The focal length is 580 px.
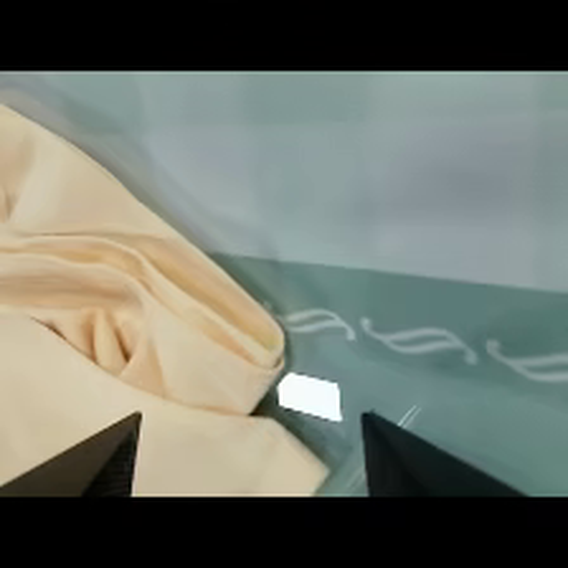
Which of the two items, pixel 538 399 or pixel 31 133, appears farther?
pixel 31 133

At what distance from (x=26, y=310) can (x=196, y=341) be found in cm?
10.5

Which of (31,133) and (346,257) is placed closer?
(346,257)

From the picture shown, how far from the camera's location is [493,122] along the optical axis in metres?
0.135

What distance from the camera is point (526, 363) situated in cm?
15.5

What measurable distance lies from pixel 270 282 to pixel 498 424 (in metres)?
0.084

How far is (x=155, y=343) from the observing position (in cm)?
23.2

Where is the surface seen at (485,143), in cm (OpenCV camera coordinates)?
(5.6, -4.1, 13.8)

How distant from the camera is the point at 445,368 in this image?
0.170 metres

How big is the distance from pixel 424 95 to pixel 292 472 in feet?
0.462

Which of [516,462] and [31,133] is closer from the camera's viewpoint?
[516,462]

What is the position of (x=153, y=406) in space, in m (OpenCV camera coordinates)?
(-0.039, 0.038, 0.244)

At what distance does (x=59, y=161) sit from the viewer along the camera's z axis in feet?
0.783

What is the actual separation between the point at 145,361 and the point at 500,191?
0.500ft

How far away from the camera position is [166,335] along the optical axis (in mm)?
228

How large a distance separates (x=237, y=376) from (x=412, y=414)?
0.223 ft

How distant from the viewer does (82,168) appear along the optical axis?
23.3 cm

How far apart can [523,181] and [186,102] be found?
0.355 feet

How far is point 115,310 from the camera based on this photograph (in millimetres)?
250

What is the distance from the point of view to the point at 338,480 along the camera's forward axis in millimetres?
211

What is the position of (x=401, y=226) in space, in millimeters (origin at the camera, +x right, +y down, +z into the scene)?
(42, -24, 159)
